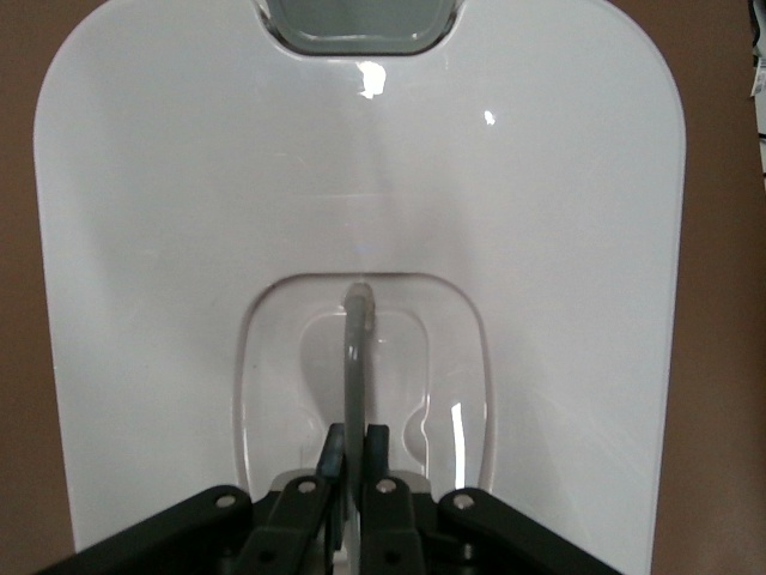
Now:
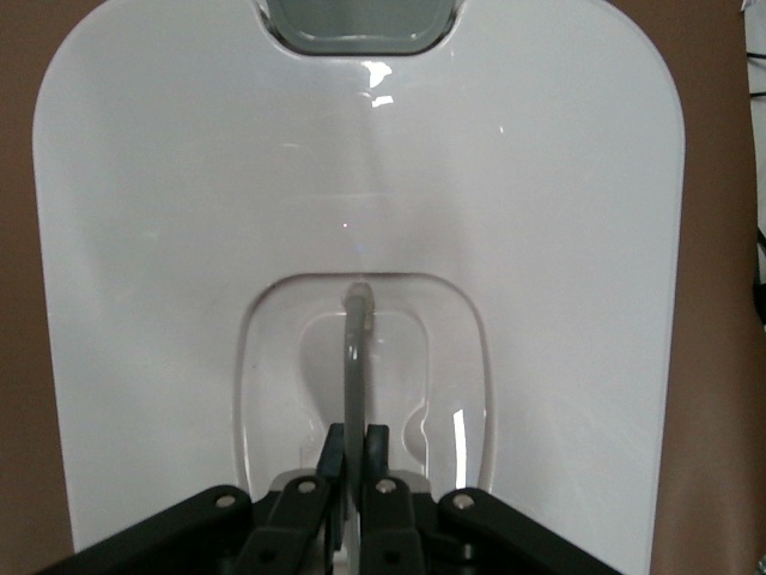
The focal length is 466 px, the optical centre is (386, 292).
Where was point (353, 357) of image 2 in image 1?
moved
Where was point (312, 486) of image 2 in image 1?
on the gripper
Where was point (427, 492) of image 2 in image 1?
on the gripper
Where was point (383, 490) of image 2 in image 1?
on the gripper
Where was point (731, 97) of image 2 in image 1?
[745, 177]
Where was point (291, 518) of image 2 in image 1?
on the gripper
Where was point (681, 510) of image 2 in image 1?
out of view
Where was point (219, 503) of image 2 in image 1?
on the gripper
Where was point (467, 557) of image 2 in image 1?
on the gripper
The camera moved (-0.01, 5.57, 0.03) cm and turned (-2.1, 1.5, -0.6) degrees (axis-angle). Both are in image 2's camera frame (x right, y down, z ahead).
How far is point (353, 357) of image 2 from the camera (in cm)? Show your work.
Same point in image 1: it moved, so can't triangulate
Estimated depth ≈ 15.8 cm
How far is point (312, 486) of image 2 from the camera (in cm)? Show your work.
Same point in image 1: it moves with the camera, so can't triangulate
Estimated depth ≈ 11.9 cm
